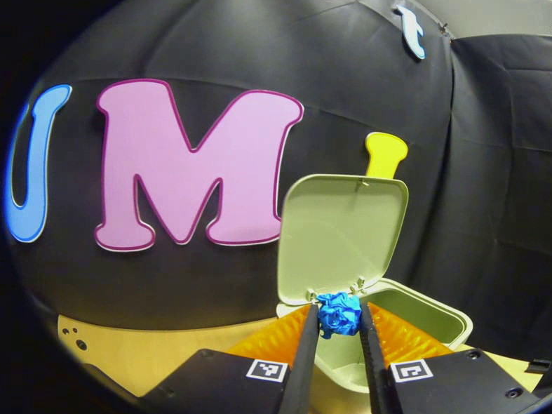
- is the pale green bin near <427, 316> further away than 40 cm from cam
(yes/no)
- No
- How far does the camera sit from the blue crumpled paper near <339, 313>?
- 12.0 cm
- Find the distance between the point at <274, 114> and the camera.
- 36.6 cm
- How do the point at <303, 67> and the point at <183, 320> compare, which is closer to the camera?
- The point at <303, 67>
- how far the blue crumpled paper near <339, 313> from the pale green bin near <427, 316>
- 23.6 cm
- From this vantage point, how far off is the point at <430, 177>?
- 59.9 cm
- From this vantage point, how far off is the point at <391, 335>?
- 8.3 cm
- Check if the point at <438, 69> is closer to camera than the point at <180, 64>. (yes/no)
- No
